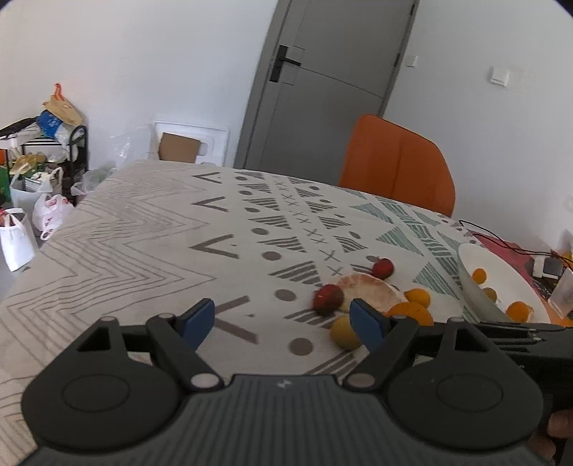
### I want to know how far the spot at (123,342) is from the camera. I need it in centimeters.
~7.0 centimeters

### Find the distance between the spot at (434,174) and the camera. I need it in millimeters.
~784 millimeters

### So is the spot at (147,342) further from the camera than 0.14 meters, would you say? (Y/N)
N

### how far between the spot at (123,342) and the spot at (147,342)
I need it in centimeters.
~1.4 centimeters

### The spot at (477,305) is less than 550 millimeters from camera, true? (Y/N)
Y

